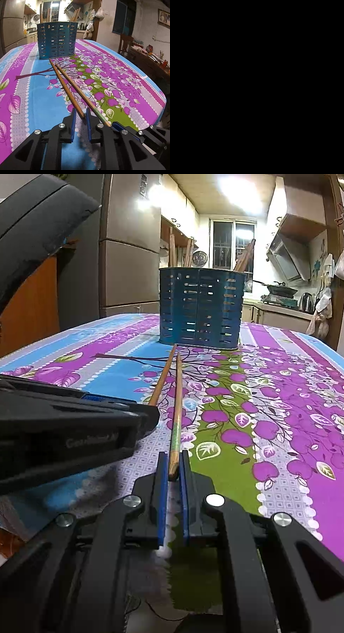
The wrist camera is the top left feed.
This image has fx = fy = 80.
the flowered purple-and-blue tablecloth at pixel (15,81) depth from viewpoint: 162mm
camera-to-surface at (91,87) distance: 185mm
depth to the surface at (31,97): 137mm
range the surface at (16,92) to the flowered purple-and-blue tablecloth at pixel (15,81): 49mm
